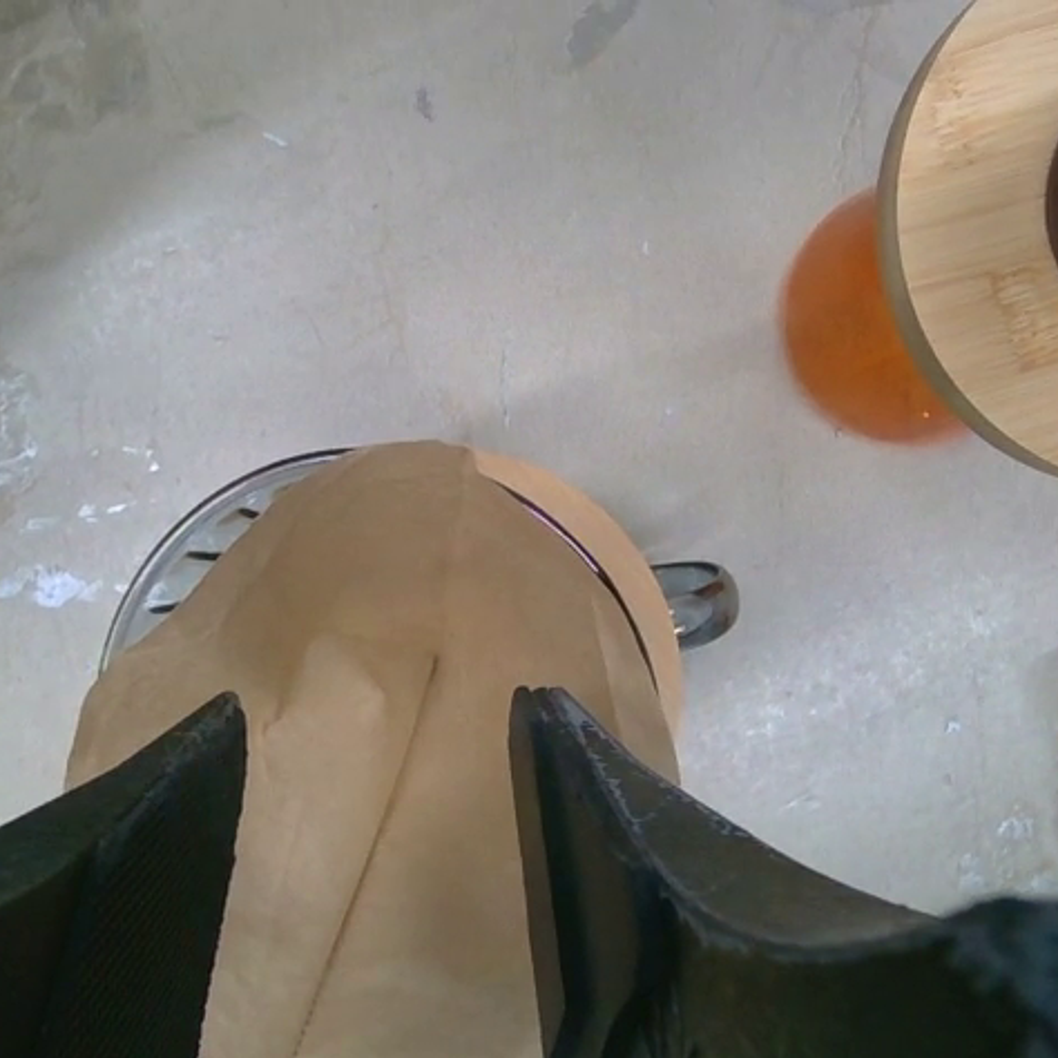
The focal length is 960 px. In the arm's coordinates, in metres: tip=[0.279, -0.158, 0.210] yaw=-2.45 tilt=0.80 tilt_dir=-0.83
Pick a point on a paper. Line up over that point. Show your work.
Paper: pixel (400, 601)
Spot straight below the gripper: (394, 701)
Error right in the picture ≈ 0.001 m
Error up in the picture ≈ 0.015 m
Picture right, in the arm's axes = (cos(yaw), sin(yaw)) = (cos(-2.45), sin(-2.45)) = (-0.770, -0.638)
Picture up, in the arm's axes = (-sin(yaw), cos(yaw)) = (0.638, -0.770)
Move = error right × picture right + error up × picture up = 0.001 × (-0.770, -0.638) + 0.015 × (0.638, -0.770) = (0.009, -0.012) m
Target = tip + move = (0.279, -0.158) + (0.009, -0.012) = (0.288, -0.170) m
Length of the move = √(0.009² + (-0.012)²) = 0.015 m
Lined up before the move (within 0.02 m)? 0.015 < 0.02, so yes
